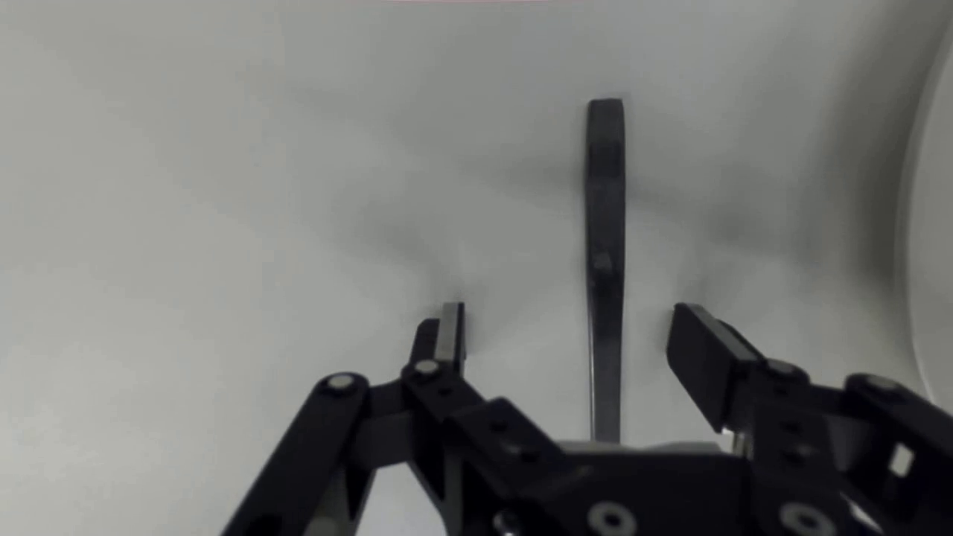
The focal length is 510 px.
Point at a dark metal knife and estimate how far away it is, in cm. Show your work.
Position in the image: (607, 246)
Edge pixels: (586, 270), (624, 270)
Apparent span = 624 − 586 = 38 px
Actual span ≈ 1.2 cm
Depth = focal length × actual span / apparent span = 510 × 1.2 / 38 = 16.1 cm
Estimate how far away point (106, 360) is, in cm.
16.7
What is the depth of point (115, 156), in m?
0.155
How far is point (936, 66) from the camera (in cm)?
14.0
